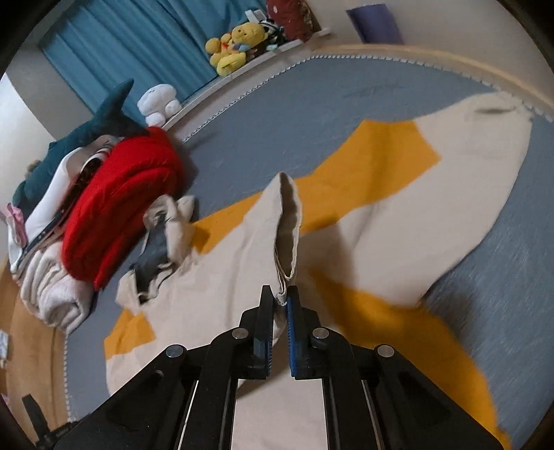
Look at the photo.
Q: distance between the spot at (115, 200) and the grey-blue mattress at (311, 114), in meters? 0.548 meters.
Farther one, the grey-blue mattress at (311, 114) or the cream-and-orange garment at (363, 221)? The grey-blue mattress.
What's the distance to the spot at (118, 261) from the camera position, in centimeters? 57.6 centimeters.
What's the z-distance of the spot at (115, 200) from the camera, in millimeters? 440 millimeters.
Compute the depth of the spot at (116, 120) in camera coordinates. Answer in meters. 0.469 meters.
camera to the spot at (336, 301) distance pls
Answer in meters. 0.195 meters.
